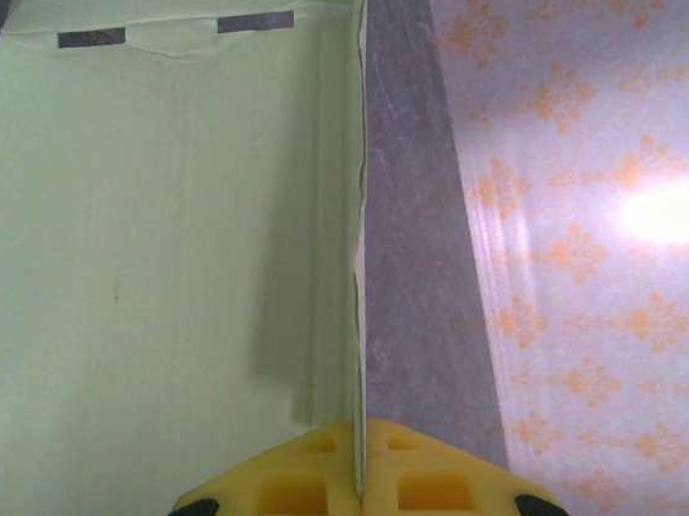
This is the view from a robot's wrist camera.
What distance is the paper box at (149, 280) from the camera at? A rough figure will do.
14 cm
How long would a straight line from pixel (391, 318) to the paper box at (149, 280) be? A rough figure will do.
22 cm
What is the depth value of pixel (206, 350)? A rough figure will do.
13 cm
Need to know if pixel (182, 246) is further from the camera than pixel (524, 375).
no
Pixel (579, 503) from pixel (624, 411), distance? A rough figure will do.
15 cm
